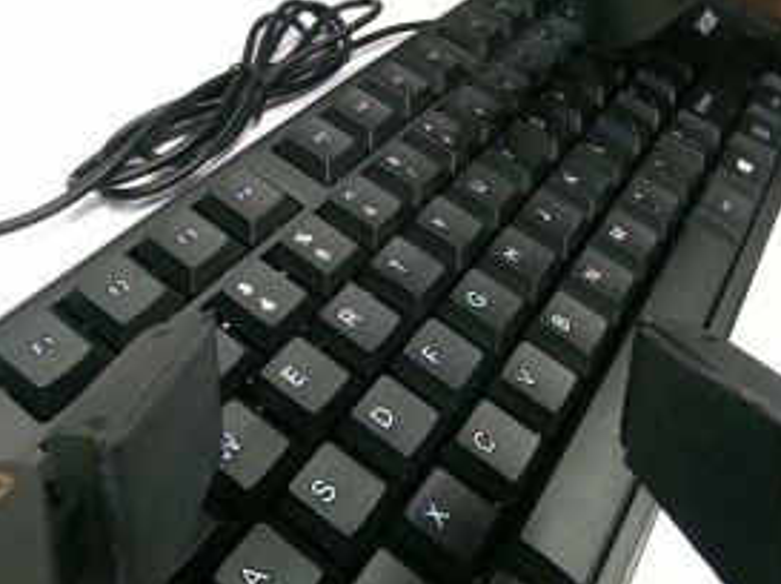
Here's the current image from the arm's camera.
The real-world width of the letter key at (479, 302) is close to 1.6cm.
